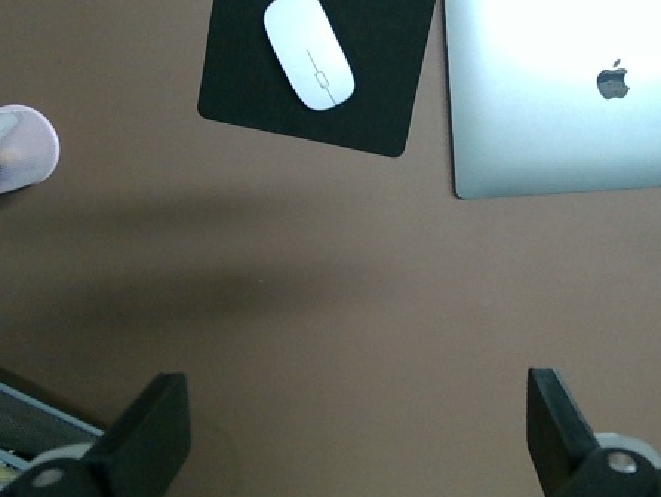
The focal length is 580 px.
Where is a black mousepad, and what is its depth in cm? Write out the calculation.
Location: (380, 95)
Edges: (208, 32), (420, 75)
Span in the image = √((420 − 208)² + (75 − 32)²) = 216 px
True span ≈ 20.6 cm
Distance = focal length × true span / span in the image = 580 × 20.6 / 216 = 55.3 cm
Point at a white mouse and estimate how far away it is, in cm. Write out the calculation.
Location: (310, 51)
Edges: (280, 65), (336, 37)
Span in the image = √((336 − 280)² + (65 − 37)²) = 63 px
True span ≈ 5.7 cm
Distance = focal length × true span / span in the image = 580 × 5.7 / 63 = 52.5 cm
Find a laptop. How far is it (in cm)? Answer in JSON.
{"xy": [609, 76], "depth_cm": 53.5}
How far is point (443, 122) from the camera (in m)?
0.55
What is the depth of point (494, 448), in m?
0.60
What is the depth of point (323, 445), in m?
0.61
